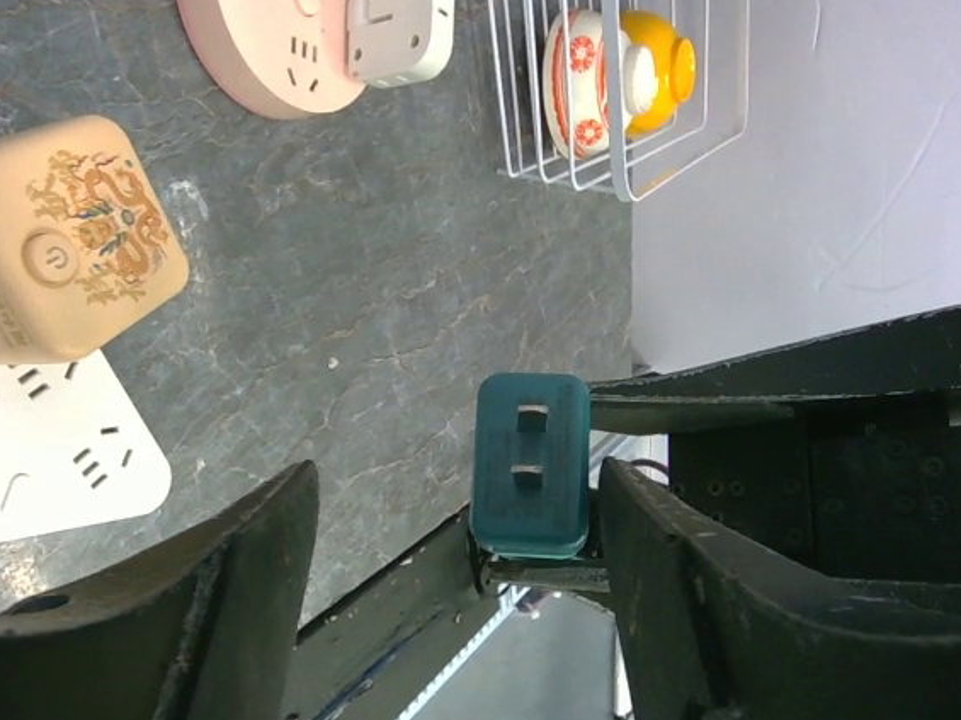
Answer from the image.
If the pink round socket at (276, 38) is the target, which direction of camera turn would worsen the aim, right or left? Return JSON.

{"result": "right"}

If a tool must reach the plug at (531, 463) from the side not facing the pink round socket at (276, 38), is that left or right, from the camera's view? Return JSON.

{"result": "right"}

